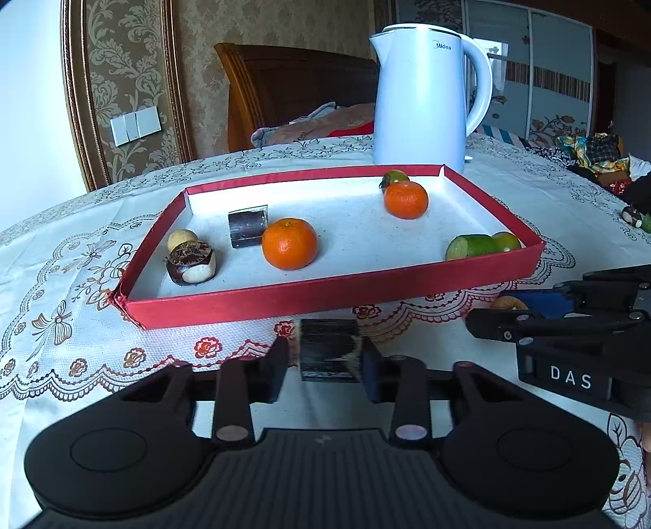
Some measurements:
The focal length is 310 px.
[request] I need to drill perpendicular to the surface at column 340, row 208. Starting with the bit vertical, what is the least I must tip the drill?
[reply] 1°.
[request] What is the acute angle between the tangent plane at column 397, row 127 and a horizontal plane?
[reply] 84°.
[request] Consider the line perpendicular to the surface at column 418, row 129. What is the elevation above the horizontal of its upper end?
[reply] 6°.
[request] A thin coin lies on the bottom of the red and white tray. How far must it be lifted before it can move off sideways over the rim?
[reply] 30mm.
